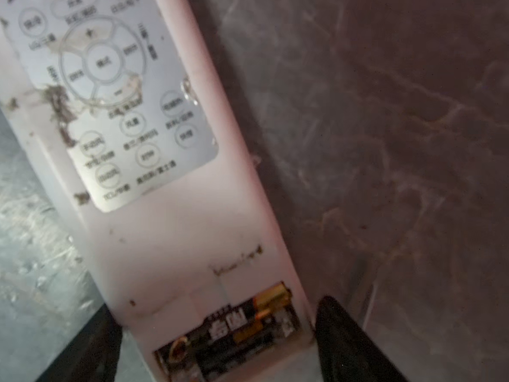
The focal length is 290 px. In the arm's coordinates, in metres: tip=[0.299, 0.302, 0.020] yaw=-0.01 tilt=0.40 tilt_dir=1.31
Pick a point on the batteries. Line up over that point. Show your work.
Batteries: pixel (231, 330)
Where the gripper would land: (210, 317)
Error right in the image ≈ 0.005 m
Error up in the image ≈ 0.002 m
Image right, in the arm's axes = (cos(yaw), sin(yaw)) = (cos(-0.01), sin(-0.01)) = (1.000, -0.010)
Image up, in the arm's axes = (-sin(yaw), cos(yaw)) = (0.010, 1.000)
Move = error right × image right + error up × image up = 0.005 × (1.000, -0.010) + 0.002 × (0.010, 1.000) = (0.005, 0.002) m
New position = tip + move = (0.299, 0.302) + (0.005, 0.002) = (0.304, 0.304) m
Length of the move = √(0.005² + 0.002²) = 0.005 m
Lined up before moving (within 0.02 m)? 0.005 < 0.02, so yes
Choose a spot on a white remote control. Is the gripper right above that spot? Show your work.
White remote control: pixel (119, 79)
Where the gripper would land: (210, 317)
Error right in the image ≈ -0.024 m
Error up in the image ≈ 0.070 m
Image right, in the arm's axes = (cos(yaw), sin(yaw)) = (cos(-0.01), sin(-0.01)) = (1.000, -0.010)
Image up, in the arm's axes = (-sin(yaw), cos(yaw)) = (0.010, 1.000)
Move = error right × image right + error up × image up = -0.024 × (1.000, -0.010) + 0.070 × (0.010, 1.000) = (-0.023, 0.070) m
New position = tip + move = (0.299, 0.302) + (-0.023, 0.070) = (0.276, 0.372) m
Length of the move = √((-0.023)² + 0.070²) = 0.074 m
Lined up (within 0.02 m)? 0.074 ≥ 0.02, so no
